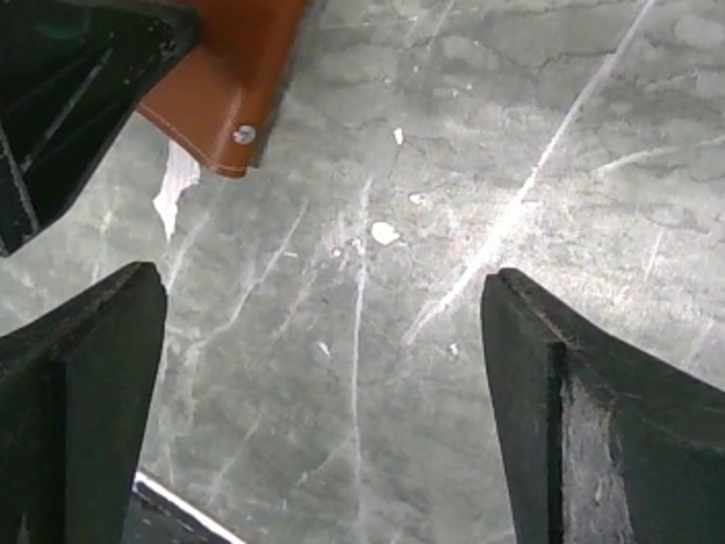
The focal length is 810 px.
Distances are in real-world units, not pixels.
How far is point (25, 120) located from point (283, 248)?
9.3 cm

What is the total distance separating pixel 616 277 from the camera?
0.197 metres

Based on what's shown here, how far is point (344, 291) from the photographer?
0.245m

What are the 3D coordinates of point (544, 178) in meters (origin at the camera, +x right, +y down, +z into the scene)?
(0.045, -0.023, 0.199)

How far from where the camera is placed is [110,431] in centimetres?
12.2

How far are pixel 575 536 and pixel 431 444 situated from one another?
0.491 ft

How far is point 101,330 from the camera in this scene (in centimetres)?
11.8

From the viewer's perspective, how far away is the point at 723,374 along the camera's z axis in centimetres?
19.0

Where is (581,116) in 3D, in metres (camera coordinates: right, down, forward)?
(0.052, -0.037, 0.189)

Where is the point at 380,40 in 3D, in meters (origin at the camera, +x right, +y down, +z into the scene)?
(0.005, -0.062, 0.213)

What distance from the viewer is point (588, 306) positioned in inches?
8.01

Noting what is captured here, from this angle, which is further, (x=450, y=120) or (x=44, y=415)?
(x=450, y=120)

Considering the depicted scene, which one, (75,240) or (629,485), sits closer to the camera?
(629,485)

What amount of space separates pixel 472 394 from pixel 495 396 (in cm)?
8.9

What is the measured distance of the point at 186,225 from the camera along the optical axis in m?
0.275

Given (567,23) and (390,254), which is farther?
(390,254)

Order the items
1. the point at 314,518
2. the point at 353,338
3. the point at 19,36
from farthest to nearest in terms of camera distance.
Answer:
the point at 314,518 → the point at 353,338 → the point at 19,36

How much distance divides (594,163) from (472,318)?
0.182 ft

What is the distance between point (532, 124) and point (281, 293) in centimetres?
10.2

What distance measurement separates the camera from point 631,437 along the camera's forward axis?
75mm

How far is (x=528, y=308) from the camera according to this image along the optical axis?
0.119m

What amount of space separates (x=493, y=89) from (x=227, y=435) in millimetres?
162

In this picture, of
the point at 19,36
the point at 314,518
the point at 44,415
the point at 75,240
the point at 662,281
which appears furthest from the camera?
the point at 75,240
